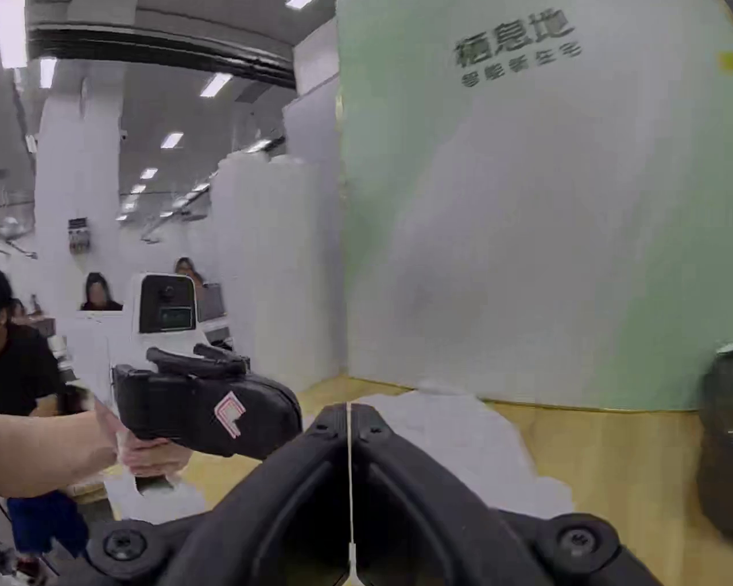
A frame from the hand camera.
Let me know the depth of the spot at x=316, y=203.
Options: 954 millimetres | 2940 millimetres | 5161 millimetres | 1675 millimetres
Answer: 954 millimetres
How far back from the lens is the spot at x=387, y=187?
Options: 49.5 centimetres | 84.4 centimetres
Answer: 84.4 centimetres
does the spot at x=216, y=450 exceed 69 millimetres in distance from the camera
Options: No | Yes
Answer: Yes
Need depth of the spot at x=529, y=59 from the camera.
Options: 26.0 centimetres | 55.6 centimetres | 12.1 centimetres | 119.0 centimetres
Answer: 55.6 centimetres
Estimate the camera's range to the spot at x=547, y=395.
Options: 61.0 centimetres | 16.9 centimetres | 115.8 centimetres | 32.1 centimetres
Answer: 61.0 centimetres
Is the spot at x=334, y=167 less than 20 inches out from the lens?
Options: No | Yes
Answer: No
